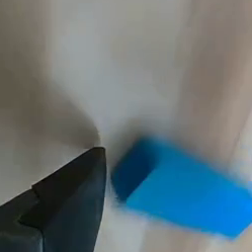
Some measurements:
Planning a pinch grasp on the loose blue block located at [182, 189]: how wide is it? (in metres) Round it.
Best guess: 0.03 metres.
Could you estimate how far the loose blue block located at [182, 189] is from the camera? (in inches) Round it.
Estimated at 5 inches.
